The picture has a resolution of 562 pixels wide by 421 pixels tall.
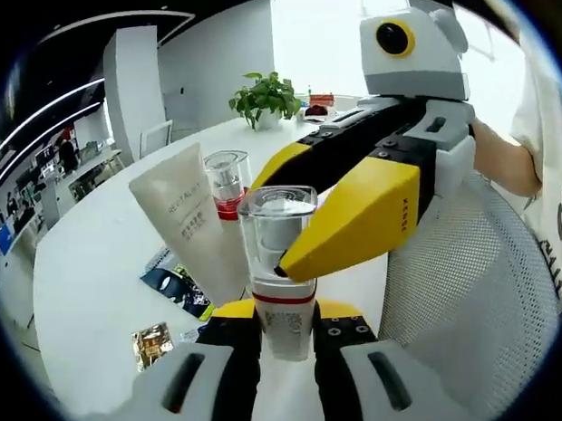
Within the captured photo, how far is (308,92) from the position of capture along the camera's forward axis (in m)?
1.467

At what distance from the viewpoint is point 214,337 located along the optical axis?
0.212 feet

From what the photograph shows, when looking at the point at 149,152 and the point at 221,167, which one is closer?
the point at 221,167

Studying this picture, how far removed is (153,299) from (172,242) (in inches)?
7.47

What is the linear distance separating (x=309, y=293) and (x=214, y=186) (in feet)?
0.360

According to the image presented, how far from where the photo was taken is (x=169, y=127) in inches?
46.60

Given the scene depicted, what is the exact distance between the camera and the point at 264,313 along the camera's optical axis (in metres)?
0.079

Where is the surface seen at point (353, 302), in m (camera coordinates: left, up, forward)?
(-0.086, -0.112, 0.200)

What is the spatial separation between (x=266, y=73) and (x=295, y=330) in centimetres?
273.4

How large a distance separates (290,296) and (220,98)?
10.066 ft

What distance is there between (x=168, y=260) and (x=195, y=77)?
10.647 ft

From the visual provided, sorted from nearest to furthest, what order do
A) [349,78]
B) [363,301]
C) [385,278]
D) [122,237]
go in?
[363,301] < [385,278] < [122,237] < [349,78]

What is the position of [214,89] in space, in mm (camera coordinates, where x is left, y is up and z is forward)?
(1026, 1851, 2368)

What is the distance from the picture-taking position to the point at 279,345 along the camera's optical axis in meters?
0.089

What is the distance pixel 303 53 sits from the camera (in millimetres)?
1778

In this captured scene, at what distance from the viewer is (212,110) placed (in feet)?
8.510

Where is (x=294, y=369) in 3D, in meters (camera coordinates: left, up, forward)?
(-0.012, -0.160, 0.143)

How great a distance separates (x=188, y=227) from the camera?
114 mm

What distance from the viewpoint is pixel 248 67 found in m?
2.057

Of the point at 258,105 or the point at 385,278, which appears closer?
the point at 385,278

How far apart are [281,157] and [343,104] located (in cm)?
235.7

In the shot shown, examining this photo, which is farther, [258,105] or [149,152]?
[149,152]

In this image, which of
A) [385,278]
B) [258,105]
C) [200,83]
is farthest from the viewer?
[200,83]
